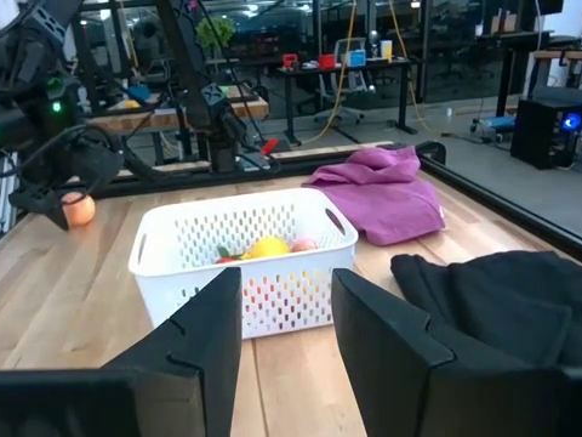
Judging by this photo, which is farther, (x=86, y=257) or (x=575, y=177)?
(x=575, y=177)

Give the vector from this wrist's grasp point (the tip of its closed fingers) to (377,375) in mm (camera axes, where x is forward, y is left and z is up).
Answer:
(-28, -16, -14)

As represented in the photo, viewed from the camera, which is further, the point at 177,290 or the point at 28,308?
the point at 28,308

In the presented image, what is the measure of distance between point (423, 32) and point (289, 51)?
4.282 feet

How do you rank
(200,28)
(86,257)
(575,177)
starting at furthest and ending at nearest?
(575,177) → (200,28) → (86,257)

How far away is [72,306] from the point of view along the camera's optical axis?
0.407m

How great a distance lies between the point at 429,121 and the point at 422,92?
35.4 cm

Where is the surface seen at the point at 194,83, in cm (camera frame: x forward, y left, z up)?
(65.3, 16.3, 22.8)

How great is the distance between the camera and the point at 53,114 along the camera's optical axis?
18.65 inches

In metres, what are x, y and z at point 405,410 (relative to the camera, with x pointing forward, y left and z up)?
(0.071, -0.020, -0.034)

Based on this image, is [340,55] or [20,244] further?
[340,55]

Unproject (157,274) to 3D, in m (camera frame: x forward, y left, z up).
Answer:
(0.293, 0.102, -0.043)

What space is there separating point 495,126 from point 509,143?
0.205m

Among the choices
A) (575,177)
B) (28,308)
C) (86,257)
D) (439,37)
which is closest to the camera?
(28,308)

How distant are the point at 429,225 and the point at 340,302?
440mm

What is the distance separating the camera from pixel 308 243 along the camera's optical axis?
0.456 metres

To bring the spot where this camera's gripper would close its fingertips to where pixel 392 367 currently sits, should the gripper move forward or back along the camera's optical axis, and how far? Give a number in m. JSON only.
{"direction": "back", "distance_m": 0.035}

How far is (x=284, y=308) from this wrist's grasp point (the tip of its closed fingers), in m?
0.239

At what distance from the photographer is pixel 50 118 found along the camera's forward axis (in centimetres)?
47.3

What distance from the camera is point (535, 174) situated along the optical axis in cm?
313.6

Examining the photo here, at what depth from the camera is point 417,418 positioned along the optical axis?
67mm

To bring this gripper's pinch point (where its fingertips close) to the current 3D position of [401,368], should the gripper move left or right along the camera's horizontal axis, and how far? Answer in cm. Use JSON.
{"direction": "right", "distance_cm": 1.8}

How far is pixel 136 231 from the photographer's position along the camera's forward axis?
57.8 centimetres

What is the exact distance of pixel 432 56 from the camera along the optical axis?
4169 mm

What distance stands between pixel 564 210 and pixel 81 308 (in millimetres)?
2819

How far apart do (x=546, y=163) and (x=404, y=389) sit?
3740 millimetres

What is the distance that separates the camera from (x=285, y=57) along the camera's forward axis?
11.521 ft
